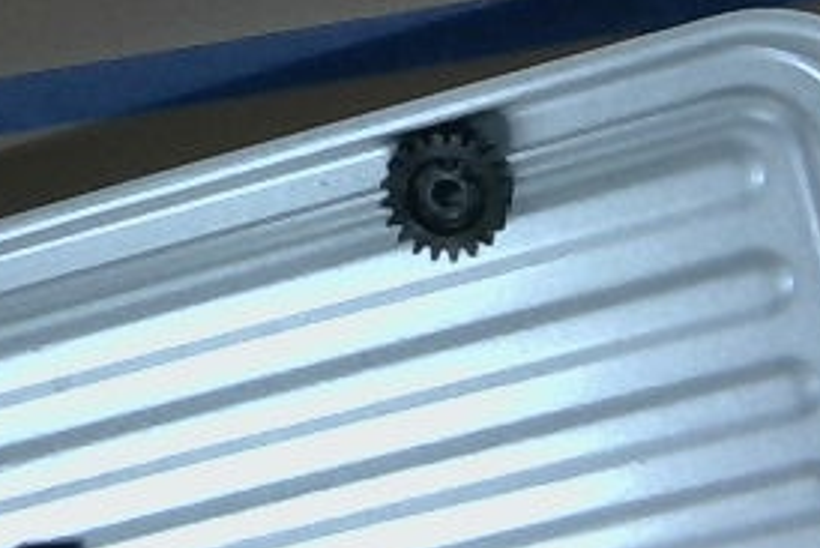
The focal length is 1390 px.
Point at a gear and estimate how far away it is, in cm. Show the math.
Location: (450, 181)
Edge pixels: (447, 127), (447, 256)
Size in the image = 256 − 127 = 129 px
Real size ≈ 2.0 cm
Depth = focal length × real size ÷ size in the image = 1390 × 2.0 ÷ 129 = 21.6 cm
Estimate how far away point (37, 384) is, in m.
0.231
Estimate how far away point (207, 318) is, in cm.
22.7
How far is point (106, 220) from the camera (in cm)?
22.3
